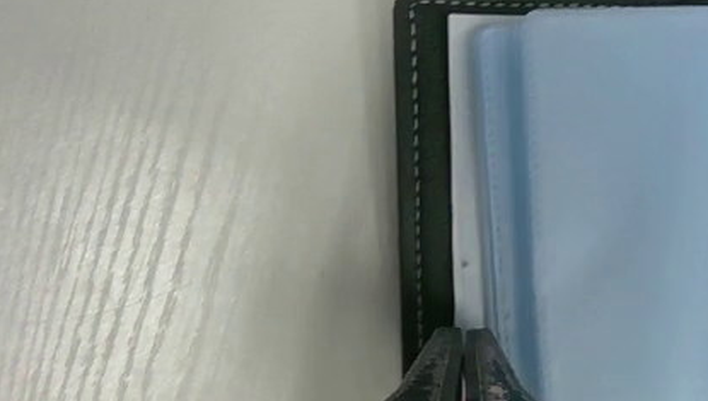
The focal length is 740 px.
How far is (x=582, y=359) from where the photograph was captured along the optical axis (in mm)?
139

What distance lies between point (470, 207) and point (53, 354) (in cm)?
8.3

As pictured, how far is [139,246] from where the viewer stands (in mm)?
146

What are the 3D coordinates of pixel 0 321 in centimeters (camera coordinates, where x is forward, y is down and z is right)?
(14.5, 2.3, -6.4)

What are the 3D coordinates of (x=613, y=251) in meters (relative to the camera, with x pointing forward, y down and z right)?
(0.139, 0.010, 0.051)

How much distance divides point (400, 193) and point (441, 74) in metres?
0.025

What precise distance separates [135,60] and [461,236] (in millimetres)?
69

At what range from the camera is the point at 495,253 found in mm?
143

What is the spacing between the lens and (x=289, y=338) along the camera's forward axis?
148 mm

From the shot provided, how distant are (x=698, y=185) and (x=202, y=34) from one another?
100mm

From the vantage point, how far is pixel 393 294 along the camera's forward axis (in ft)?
0.491

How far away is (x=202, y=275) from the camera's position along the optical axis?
0.147 m

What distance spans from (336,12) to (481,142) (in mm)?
38

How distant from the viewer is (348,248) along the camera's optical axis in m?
0.149

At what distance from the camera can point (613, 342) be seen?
13.9 cm

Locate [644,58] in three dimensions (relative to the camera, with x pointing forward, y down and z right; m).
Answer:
(0.138, -0.028, 0.056)

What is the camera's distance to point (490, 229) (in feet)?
0.470
